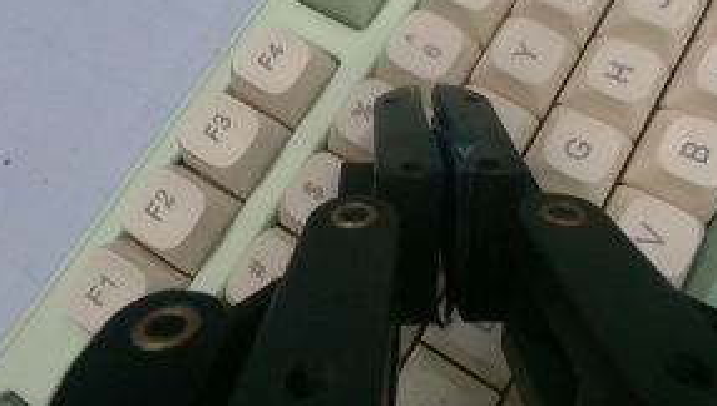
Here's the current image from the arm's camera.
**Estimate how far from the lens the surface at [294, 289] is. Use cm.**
Approx. 6.4 centimeters

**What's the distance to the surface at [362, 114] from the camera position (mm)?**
Approx. 109 millimeters

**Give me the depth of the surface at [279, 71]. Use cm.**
Approx. 11.5 centimeters

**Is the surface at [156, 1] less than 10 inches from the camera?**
Yes

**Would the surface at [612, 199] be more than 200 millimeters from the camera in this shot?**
No

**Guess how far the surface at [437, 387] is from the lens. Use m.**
Approx. 0.096 meters

